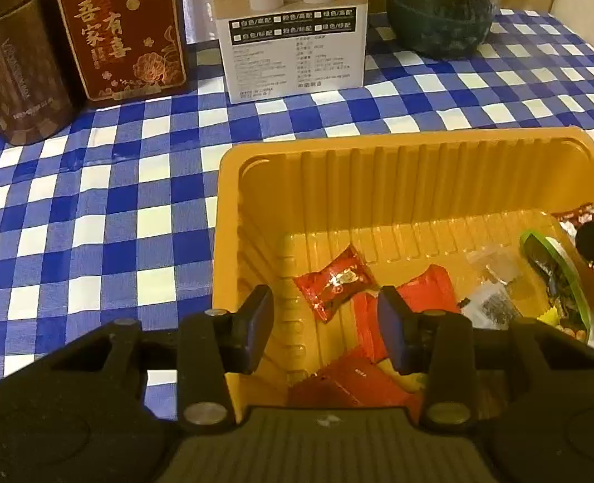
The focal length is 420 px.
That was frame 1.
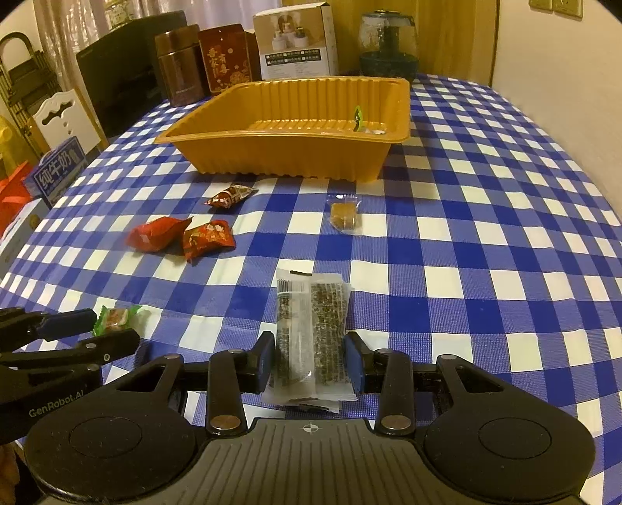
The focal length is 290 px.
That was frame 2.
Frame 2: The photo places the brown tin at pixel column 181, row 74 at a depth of 49.3 centimeters.
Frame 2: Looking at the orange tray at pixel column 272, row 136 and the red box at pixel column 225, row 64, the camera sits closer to the orange tray.
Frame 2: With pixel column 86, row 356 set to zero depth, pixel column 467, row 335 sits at 4.6 centimeters.
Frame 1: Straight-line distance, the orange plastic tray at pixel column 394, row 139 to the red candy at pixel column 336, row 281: 9.8 centimeters.
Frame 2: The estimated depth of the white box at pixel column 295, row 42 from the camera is 42.3 centimeters.
